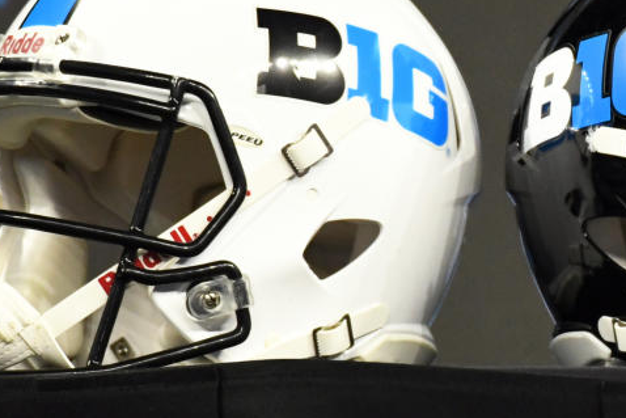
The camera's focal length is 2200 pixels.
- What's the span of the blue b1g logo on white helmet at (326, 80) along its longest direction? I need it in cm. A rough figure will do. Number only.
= 11
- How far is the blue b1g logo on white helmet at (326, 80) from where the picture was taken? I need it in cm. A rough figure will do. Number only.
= 118
